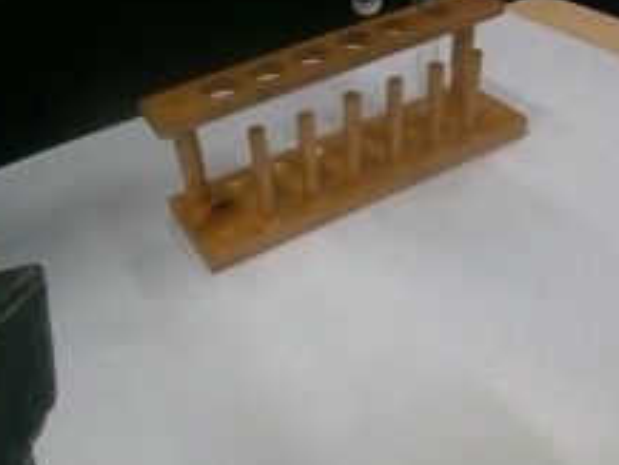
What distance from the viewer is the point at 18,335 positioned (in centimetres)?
7.4

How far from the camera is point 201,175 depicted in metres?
0.374

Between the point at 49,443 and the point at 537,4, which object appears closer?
the point at 49,443

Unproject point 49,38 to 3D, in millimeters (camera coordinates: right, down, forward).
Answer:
(-457, -341, 1085)

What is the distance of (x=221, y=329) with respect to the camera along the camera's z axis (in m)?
0.325

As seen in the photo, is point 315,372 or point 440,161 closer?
point 315,372

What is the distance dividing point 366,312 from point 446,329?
42 millimetres

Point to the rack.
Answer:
[343, 126]

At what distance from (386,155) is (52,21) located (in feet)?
2.924

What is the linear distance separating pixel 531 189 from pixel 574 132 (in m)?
0.074

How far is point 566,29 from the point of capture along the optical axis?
60.2cm

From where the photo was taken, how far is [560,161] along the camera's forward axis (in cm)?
41.1

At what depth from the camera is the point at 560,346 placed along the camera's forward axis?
0.977ft

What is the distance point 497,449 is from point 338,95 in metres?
0.320

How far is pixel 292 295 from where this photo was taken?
0.340 m

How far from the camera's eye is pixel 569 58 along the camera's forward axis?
0.518m

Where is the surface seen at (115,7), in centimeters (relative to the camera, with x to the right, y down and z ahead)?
(-34.0, -39.4, 108.6)

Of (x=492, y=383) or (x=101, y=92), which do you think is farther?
(x=101, y=92)
